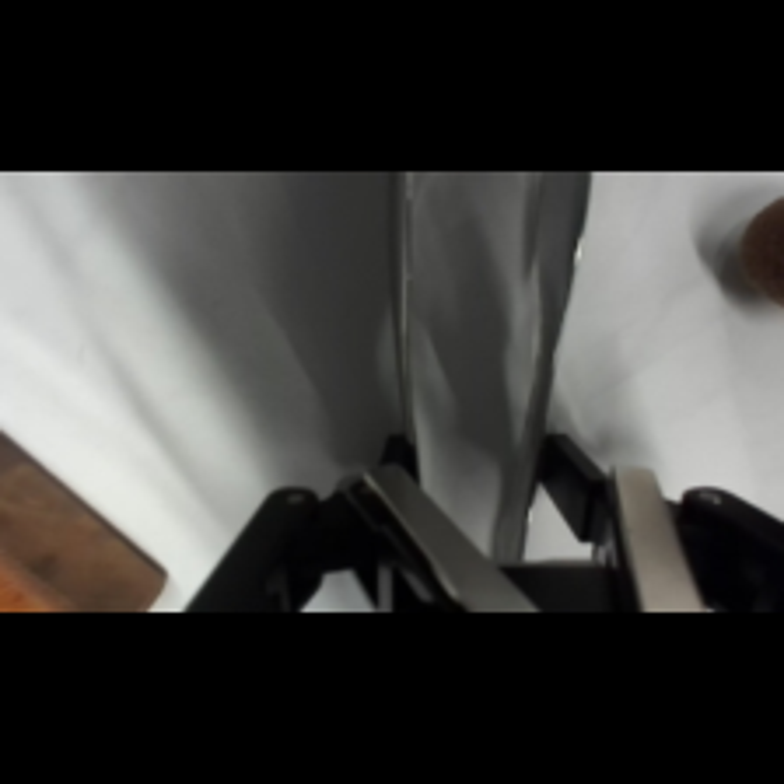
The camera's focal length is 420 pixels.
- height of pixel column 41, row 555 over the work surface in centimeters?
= 2.7
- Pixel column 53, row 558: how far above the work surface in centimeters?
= 2.5
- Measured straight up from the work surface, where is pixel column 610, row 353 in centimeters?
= 0.0
